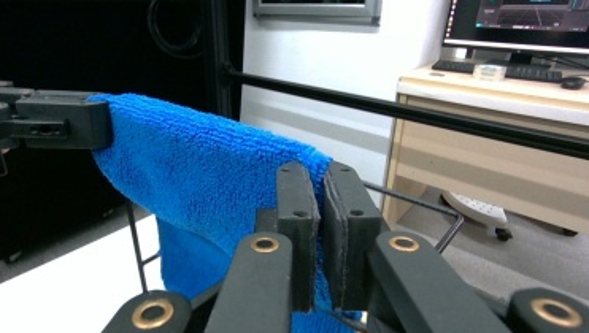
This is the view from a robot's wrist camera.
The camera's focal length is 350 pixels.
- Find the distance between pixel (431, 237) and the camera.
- 1.63 m
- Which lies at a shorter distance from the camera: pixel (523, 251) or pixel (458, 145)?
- pixel (458, 145)
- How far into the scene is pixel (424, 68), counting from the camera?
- 1.43 m
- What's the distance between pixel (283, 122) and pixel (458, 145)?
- 0.82 m
